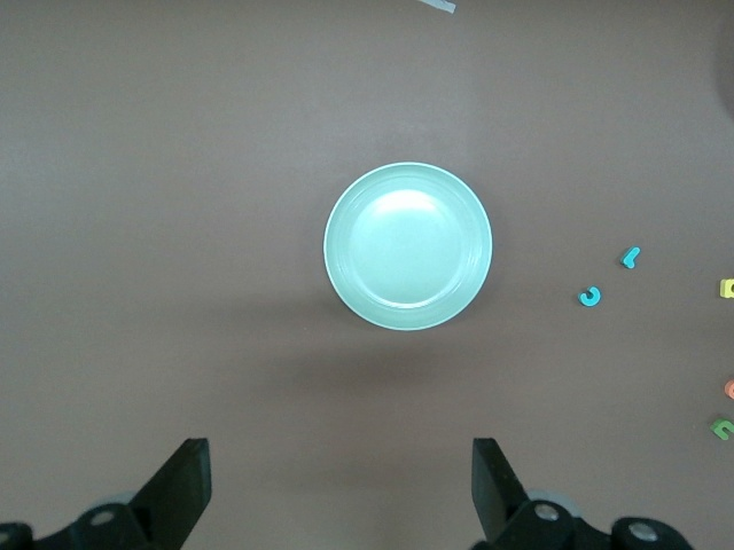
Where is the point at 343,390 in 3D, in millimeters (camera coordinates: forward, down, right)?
(570, 141, -35)

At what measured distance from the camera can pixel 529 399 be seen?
57.7 centimetres

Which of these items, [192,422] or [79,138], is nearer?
[79,138]

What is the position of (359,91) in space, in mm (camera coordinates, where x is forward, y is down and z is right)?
(516, -220, -13)

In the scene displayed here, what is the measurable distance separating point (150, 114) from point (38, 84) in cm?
13.0

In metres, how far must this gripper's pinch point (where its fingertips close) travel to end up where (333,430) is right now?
0.436

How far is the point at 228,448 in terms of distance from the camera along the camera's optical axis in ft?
1.900

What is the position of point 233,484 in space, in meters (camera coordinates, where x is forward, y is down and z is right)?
(0.587, 0.271, -0.182)

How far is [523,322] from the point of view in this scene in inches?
22.10

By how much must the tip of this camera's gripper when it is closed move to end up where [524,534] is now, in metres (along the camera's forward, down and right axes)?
(-0.068, -0.006, 0.044)

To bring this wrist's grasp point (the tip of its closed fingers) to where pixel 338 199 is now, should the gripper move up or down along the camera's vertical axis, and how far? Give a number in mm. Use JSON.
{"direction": "up", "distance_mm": 154}

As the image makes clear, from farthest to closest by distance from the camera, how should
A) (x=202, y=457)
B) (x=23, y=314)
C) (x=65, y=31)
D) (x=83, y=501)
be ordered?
(x=83, y=501), (x=23, y=314), (x=65, y=31), (x=202, y=457)

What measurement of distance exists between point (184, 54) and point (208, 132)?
9.0 cm

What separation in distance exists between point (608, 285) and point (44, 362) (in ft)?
2.359

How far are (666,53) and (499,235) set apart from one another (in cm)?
28.5

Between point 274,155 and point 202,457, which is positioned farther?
point 274,155

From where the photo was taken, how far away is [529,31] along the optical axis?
0.509 m

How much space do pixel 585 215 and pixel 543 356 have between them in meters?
0.184

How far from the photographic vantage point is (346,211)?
0.520 metres

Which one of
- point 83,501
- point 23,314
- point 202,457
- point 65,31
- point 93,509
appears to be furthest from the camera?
point 83,501

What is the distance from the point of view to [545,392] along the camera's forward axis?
0.576 metres

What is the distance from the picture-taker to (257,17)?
50.2cm

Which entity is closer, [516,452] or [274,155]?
[274,155]

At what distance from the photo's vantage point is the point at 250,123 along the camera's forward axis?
519 millimetres

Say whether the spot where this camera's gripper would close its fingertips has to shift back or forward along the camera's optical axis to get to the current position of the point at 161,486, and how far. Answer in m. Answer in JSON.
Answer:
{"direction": "back", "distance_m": 0.047}

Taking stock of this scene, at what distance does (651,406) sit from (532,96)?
428 mm

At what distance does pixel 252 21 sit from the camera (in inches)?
19.77
